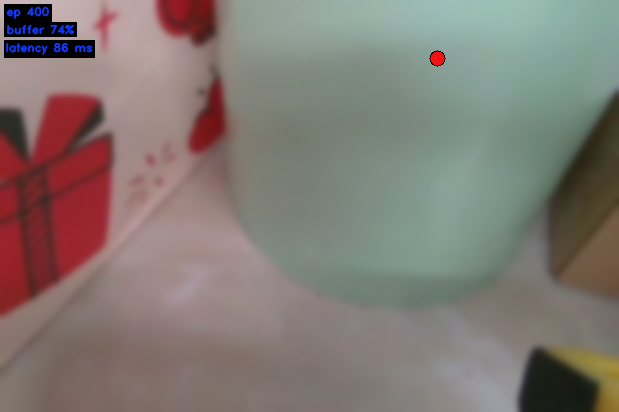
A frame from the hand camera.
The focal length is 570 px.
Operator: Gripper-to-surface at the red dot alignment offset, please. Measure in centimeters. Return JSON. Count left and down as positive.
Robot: {"left_cm": -3.4, "down_cm": -4.5}
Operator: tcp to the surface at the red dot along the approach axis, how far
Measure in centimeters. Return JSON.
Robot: {"estimate_cm": 2.9}
